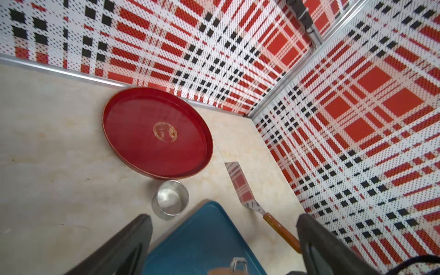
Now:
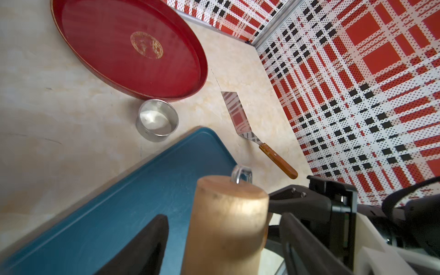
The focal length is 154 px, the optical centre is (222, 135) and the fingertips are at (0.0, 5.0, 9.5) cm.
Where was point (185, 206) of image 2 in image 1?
out of view
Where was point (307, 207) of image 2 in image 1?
out of view
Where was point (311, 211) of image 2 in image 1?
out of view
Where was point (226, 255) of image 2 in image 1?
out of view
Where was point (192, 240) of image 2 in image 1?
out of view
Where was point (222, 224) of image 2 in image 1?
out of view
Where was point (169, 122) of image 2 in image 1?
[180, 200]
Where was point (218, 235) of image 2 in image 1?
out of view
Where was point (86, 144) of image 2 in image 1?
[110, 228]
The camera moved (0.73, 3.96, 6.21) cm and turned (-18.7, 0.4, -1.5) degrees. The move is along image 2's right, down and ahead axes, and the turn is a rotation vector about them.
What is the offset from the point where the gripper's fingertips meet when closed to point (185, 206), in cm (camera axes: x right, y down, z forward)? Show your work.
Match in image 1: out of view, so can't triangulate
Depth by eye ~ 27.9 cm
Right of the camera ~ -6.8 cm
Down from the camera ~ 11.9 cm
Offset = (right, down, depth) - fingertips = (-6.8, 11.9, 27.9) - (0.0, 5.0, 9.5) = (-6.8, 6.9, 18.4) cm
Would closing now pinch that exact spot? no
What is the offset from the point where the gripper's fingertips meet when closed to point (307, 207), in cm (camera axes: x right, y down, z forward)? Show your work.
Match in image 1: out of view, so can't triangulate
Depth by eye ~ 15.7 cm
Right of the camera ~ 8.7 cm
Down from the camera ~ 6.8 cm
Offset = (right, down, depth) - fingertips = (8.7, 6.8, 15.7) - (0.0, 5.0, 9.5) = (8.7, 1.8, 6.2) cm
Would closing now pinch that exact spot? no
